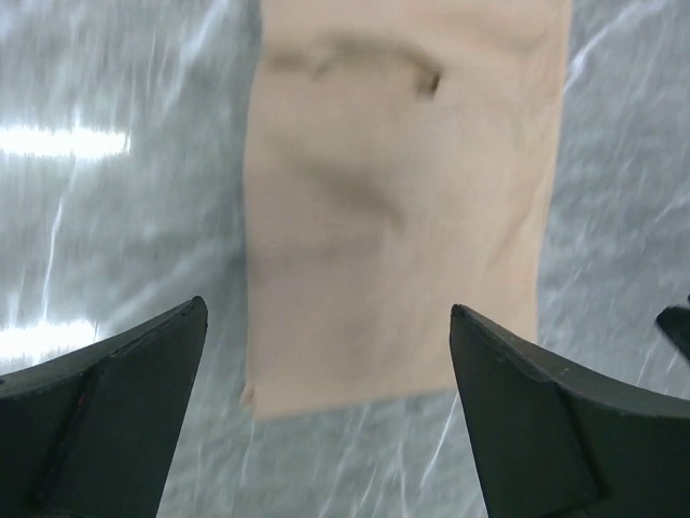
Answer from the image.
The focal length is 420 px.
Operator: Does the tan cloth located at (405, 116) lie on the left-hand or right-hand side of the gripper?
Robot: Right
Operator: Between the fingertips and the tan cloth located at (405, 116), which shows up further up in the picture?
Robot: The tan cloth located at (405, 116)
